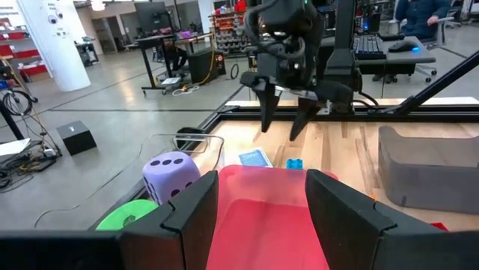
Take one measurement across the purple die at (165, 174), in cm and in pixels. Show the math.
Actual span ≈ 9.1 cm
Opposite edges: (146, 188), (190, 158)
Apparent span = √((190 - 146)² + (188 - 158)²) = 53 px
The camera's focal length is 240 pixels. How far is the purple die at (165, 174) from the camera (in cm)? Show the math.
Distance from the camera = focal length · actual span / apparent span = 240 · 9.1 / 53 = 41.2 cm
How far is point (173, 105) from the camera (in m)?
3.749
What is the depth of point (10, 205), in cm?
204.8
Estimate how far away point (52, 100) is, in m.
4.928
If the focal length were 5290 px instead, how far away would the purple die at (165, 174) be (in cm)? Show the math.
Distance from the camera = focal length · actual span / apparent span = 5290 · 9.1 / 53 = 908.3 cm
